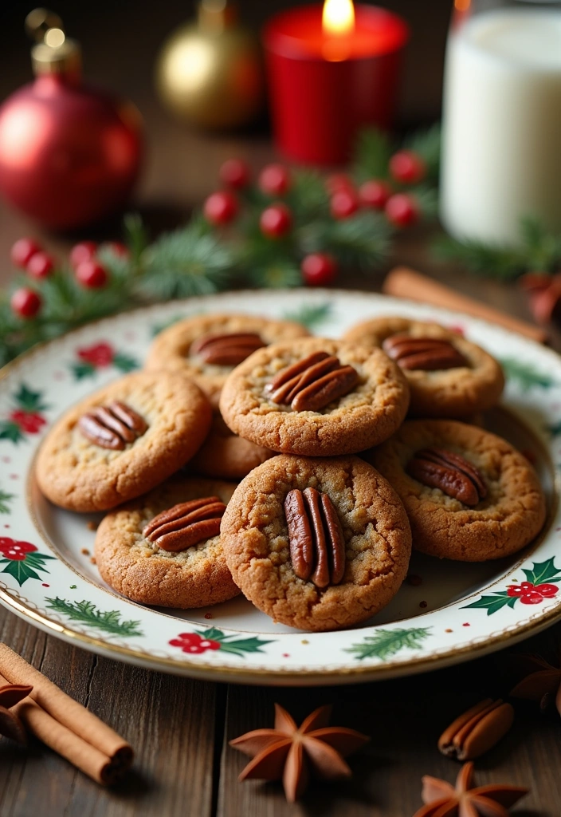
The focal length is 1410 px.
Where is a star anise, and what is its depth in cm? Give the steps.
Pixel: (299, 751)
Edges: (230, 744), (369, 740)
Apparent span = sqrt((369 - 230)^2 + (744 - 740)^2) = 139 px
Physical span: about 4.0 cm
Distance from the camera = focal length * physical span / apparent span = 1410 * 4.0 / 139 = 40.6 cm
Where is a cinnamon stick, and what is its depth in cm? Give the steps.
Pixel: (452, 301)
Edges: (386, 276), (547, 337)
Apparent span = sqrt((547 - 386)^2 + (337 - 276)^2) = 172 px
Physical span: about 7.6 cm
Distance from the camera = focal length * physical span / apparent span = 1410 * 7.6 / 172 = 62.3 cm
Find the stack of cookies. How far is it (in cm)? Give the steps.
Pixel: (293, 466)
Edges: (37, 474), (522, 457)
Apparent span = sqrt((522 - 37)^2 + (474 - 457)^2) = 485 px
Physical span: about 16.0 cm
Distance from the camera = focal length * physical span / apparent span = 1410 * 16.0 / 485 = 46.5 cm
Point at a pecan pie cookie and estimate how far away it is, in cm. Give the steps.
Pixel: (316, 541)
Edges: (225, 515), (406, 566)
Apparent span = sqrt((406 - 225)^2 + (566 - 515)^2) = 188 px
Physical span: about 5.8 cm
Distance from the camera = focal length * physical span / apparent span = 1410 * 5.8 / 188 = 43.5 cm
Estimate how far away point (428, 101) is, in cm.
87.9
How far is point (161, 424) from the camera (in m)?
0.478
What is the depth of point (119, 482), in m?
0.466
